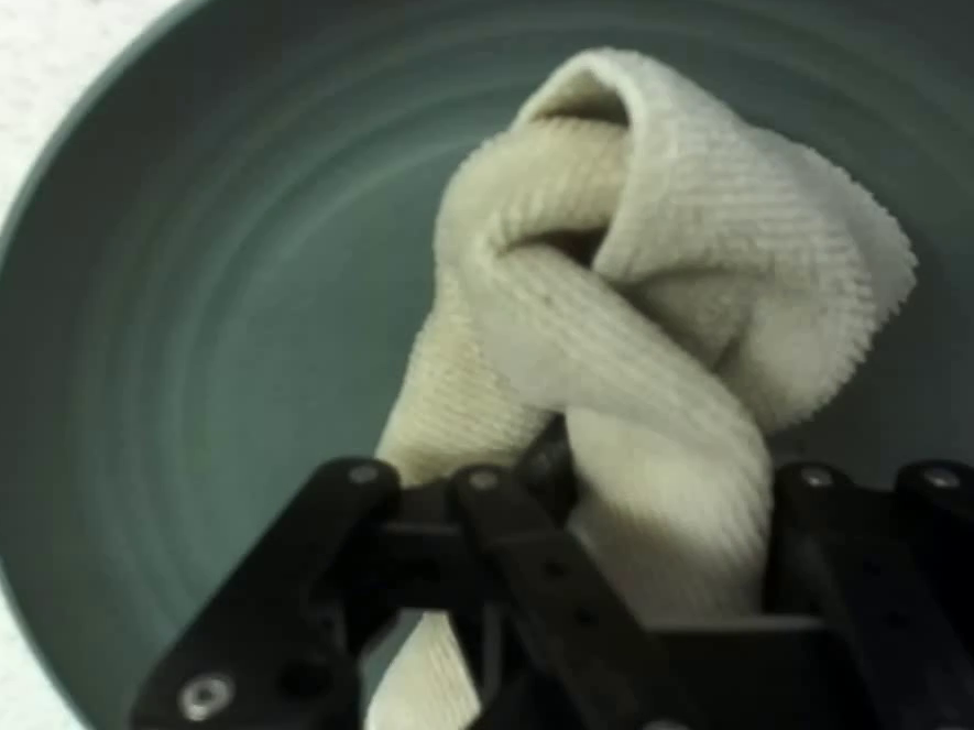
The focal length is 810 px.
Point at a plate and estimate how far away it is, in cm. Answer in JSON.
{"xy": [206, 296], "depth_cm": 17.9}
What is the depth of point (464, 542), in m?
0.12
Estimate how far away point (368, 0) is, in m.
0.15
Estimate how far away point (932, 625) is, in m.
0.09
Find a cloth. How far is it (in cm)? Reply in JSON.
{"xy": [675, 265], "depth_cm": 12.5}
